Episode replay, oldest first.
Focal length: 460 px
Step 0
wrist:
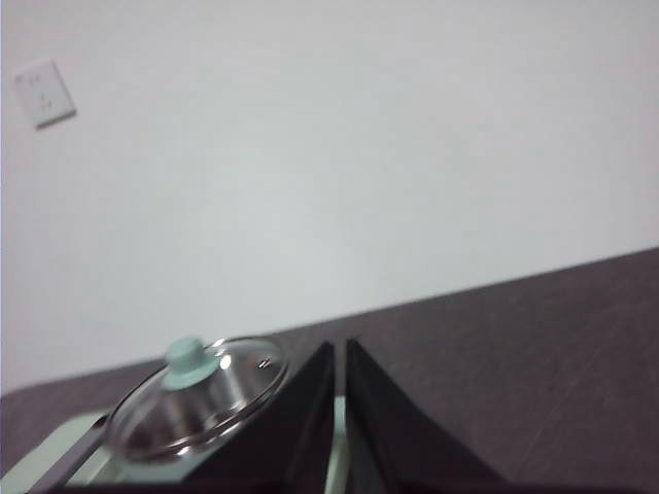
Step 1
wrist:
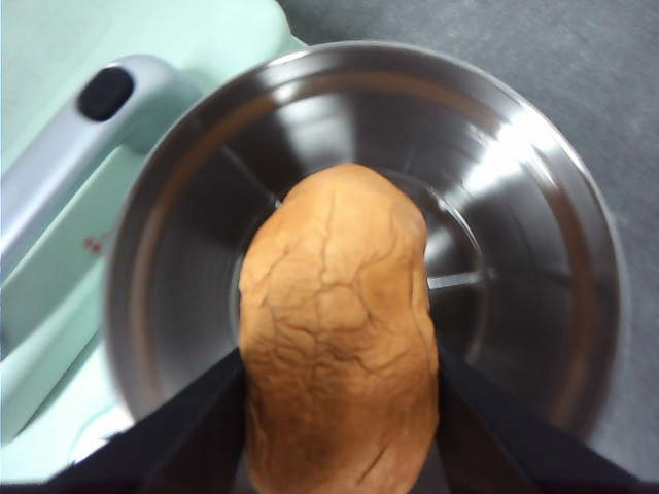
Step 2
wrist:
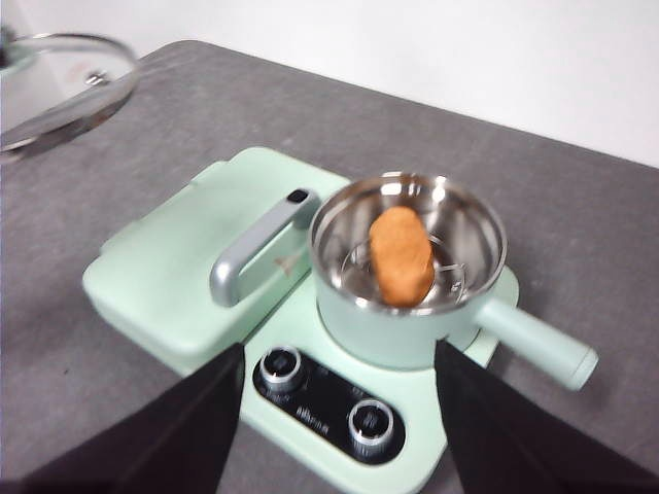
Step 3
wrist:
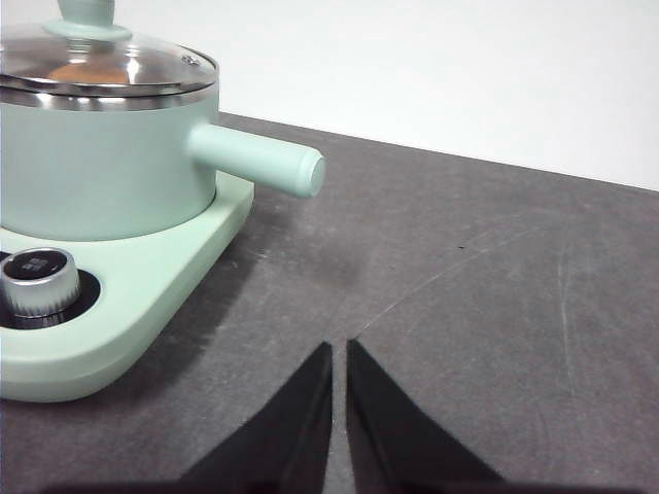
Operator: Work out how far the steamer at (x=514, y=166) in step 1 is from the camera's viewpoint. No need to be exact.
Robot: 0.15 metres
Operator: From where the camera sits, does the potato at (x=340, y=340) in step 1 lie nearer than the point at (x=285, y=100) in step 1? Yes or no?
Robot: yes
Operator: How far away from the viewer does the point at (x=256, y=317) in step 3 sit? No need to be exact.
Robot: 0.33 metres
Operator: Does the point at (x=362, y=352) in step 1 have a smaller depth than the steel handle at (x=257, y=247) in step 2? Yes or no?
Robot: yes
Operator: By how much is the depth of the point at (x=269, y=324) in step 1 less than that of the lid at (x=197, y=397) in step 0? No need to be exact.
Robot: 0.25 metres
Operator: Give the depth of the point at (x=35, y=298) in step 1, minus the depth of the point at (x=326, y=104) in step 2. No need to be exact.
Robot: -0.60 metres
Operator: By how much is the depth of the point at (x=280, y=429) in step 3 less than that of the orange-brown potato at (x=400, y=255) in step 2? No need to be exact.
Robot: 0.28 metres
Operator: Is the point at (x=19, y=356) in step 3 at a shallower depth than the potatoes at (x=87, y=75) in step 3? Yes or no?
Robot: yes
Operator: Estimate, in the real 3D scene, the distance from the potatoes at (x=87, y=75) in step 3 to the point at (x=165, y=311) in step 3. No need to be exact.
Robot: 0.13 metres
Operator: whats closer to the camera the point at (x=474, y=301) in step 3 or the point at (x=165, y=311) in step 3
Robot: the point at (x=165, y=311) in step 3
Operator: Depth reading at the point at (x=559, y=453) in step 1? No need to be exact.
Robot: 0.07 metres
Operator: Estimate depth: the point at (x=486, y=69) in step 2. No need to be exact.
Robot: 0.68 metres
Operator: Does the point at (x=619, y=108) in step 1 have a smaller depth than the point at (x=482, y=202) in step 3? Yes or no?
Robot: yes
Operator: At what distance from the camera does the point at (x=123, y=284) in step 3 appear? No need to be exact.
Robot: 0.25 metres
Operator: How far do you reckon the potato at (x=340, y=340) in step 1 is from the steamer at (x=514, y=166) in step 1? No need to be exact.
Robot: 0.09 metres
